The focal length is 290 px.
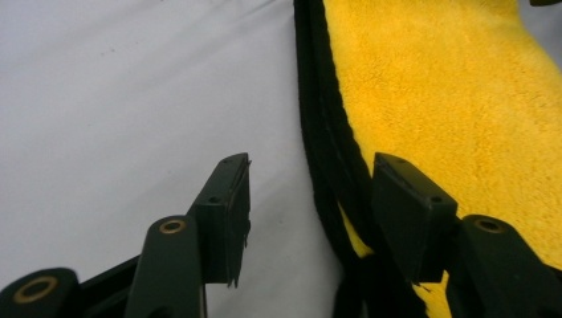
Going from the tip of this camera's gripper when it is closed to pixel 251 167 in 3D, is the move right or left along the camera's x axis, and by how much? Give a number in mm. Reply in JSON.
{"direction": "left", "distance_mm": 25}

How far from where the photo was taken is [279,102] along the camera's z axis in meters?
0.164

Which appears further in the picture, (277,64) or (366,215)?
(277,64)

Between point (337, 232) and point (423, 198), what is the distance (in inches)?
2.47

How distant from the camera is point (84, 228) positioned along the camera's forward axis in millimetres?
129

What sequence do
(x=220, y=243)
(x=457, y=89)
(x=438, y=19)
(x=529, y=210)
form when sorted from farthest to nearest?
(x=438, y=19), (x=457, y=89), (x=529, y=210), (x=220, y=243)

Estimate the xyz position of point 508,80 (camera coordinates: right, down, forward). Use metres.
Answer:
(0.137, -0.048, 0.173)

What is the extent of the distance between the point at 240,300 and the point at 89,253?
0.227ft

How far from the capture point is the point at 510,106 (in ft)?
0.539

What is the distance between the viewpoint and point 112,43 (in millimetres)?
177

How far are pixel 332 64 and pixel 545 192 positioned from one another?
5.05 inches

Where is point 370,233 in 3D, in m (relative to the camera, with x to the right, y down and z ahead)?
(0.034, 0.029, 0.111)

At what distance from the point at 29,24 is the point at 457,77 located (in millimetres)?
268

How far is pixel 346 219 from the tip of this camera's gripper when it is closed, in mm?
27

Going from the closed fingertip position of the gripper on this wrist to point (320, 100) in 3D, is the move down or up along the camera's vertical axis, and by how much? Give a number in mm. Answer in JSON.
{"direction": "up", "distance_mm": 41}

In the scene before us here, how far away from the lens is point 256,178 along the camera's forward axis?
0.470 ft

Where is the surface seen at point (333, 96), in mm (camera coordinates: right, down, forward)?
(29, -35, 161)

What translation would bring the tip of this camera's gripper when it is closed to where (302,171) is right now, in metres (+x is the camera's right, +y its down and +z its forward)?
(0.001, -0.001, 0.033)

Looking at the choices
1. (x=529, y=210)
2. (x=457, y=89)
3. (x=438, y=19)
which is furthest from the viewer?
(x=438, y=19)

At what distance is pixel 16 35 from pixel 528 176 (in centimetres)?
30.3

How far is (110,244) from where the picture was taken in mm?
126

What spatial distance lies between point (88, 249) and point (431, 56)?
0.213 metres

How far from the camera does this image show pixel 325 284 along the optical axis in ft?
0.406

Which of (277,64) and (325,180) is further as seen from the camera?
(277,64)

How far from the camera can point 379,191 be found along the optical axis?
3.67 inches

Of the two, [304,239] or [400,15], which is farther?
[400,15]

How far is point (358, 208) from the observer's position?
11.9cm
